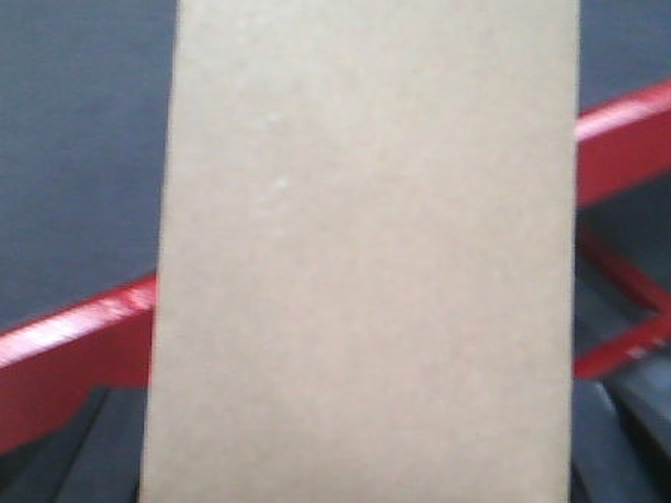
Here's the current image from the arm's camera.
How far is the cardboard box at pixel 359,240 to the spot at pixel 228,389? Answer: roughly 22 millimeters
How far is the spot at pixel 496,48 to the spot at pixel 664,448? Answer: roughly 49 millimeters
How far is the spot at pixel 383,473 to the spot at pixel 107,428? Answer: roughly 35 millimeters
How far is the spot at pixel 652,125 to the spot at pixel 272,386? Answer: roughly 680 millimeters
